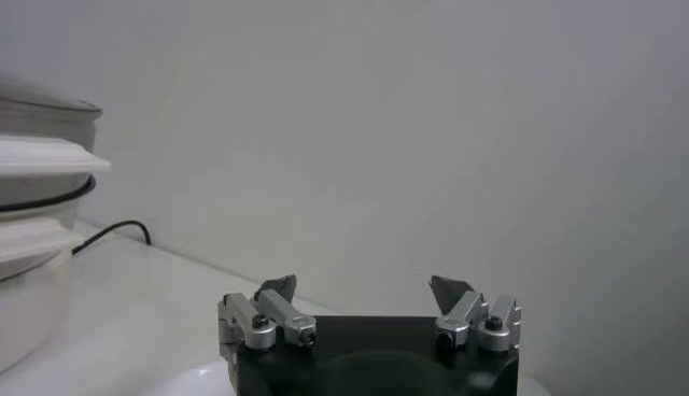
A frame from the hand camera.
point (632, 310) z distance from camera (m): 0.460
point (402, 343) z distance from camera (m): 0.146
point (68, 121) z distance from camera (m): 0.265
